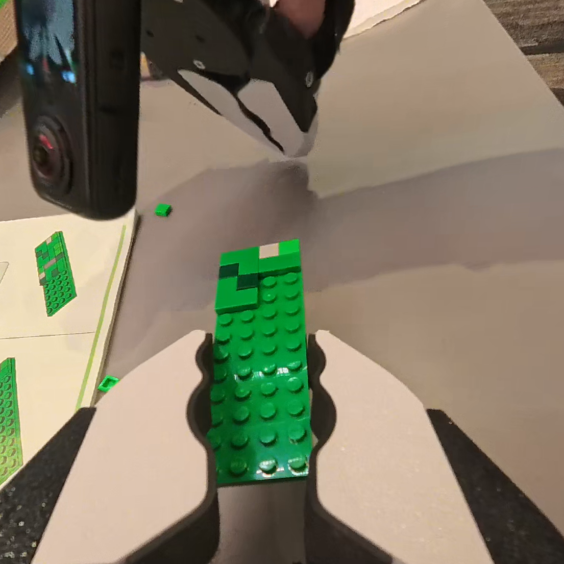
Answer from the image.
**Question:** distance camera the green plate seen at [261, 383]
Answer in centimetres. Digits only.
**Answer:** 12.3

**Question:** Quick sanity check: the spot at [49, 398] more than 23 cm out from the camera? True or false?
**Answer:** False

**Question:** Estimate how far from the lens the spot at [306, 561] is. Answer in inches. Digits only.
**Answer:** 5.0

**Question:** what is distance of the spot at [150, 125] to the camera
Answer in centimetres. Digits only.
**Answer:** 35.2

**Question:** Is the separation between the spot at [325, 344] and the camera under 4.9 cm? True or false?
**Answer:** False

